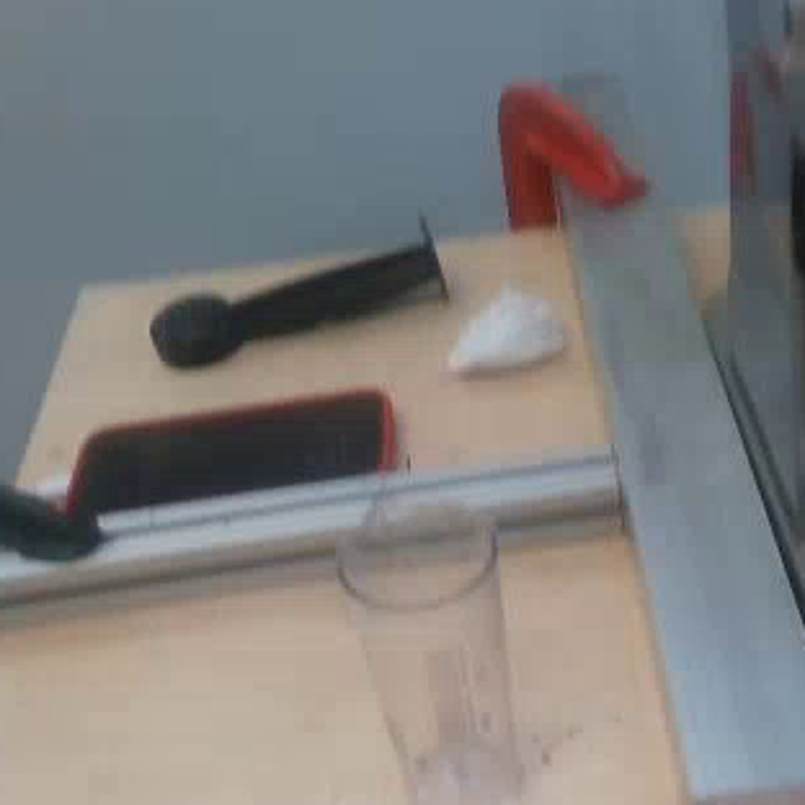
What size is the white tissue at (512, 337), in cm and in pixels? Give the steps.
Actual size ≈ 4.8 cm
Opposite edges: (477, 370), (547, 305)
Apparent size = sqrt((547 - 477)^2 + (370 - 305)^2) = 96 px
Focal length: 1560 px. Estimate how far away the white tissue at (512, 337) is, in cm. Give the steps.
Depth = focal length * actual size / apparent size = 1560 * 4.8 / 96 = 78.0 cm
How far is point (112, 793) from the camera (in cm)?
57.8
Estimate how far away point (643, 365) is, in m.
0.69
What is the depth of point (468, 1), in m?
1.15
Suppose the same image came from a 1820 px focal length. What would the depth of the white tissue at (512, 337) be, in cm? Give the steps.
Depth = focal length * actual size / apparent size = 1820 * 4.8 / 96 = 91.0 cm
